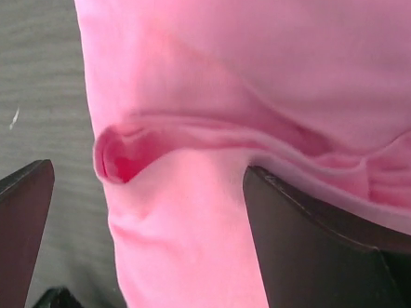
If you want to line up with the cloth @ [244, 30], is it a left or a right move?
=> right
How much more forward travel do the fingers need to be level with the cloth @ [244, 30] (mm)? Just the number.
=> 34
